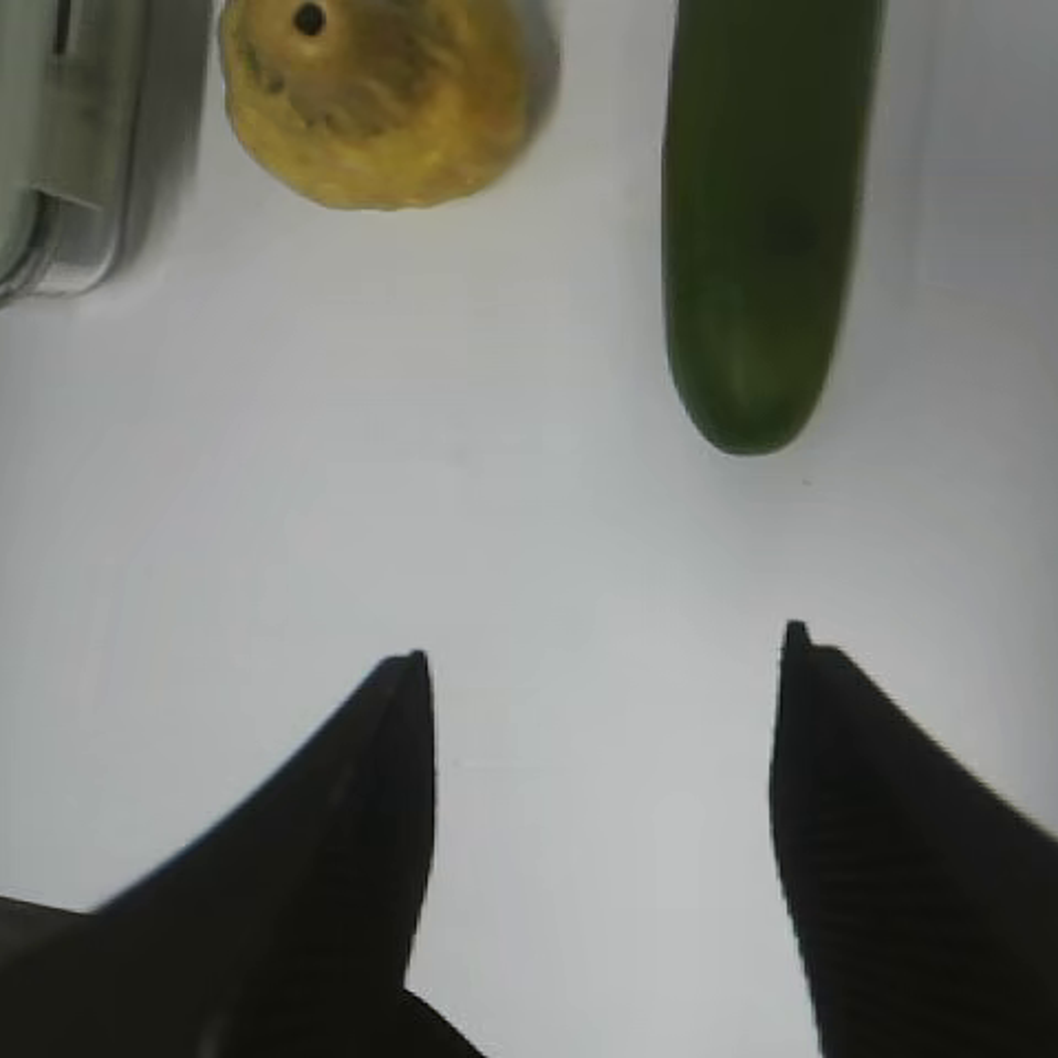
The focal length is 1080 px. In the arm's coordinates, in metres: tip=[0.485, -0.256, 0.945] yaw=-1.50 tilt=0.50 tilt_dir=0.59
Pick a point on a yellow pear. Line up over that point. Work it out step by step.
Yellow pear: at (380, 104)
Spot straight below the gripper: (754, 592)
Error right in the picture ≈ -0.073 m
Error up in the picture ≈ 0.109 m
Picture right, in the arm's axes = (cos(yaw), sin(yaw)) = (cos(-1.50), sin(-1.50)) = (0.071, -0.997)
Picture up, in the arm's axes = (-sin(yaw), cos(yaw)) = (0.997, 0.071)
Move = error right × picture right + error up × picture up = -0.073 × (0.071, -0.997) + 0.109 × (0.997, 0.071) = (0.103, 0.081) m
Goal = tip + move = (0.485, -0.256) + (0.103, 0.081) = (0.588, -0.175) m
Length of the move = √(0.103² + 0.081²) = 0.131 m
Lined up before the move (within 0.02 m)? 0.131 ≥ 0.02, so no
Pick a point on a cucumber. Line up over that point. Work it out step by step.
Cucumber: at (772, 76)
Spot straight below the gripper: (754, 592)
Error right in the picture ≈ 0.008 m
Error up in the picture ≈ 0.117 m
Picture right, in the arm's axes = (cos(yaw), sin(yaw)) = (cos(-1.50), sin(-1.50)) = (0.071, -0.997)
Picture up, in the arm's axes = (-sin(yaw), cos(yaw)) = (0.997, 0.071)
Move = error right × picture right + error up × picture up = 0.008 × (0.071, -0.997) + 0.117 × (0.997, 0.071) = (0.117, 0.000) m
Goal = tip + move = (0.485, -0.256) + (0.117, 0.000) = (0.602, -0.256) m
Length of the move = √(0.117² + 0.000²) = 0.117 m
Lined up before the move (within 0.02 m)? 0.117 ≥ 0.02, so no
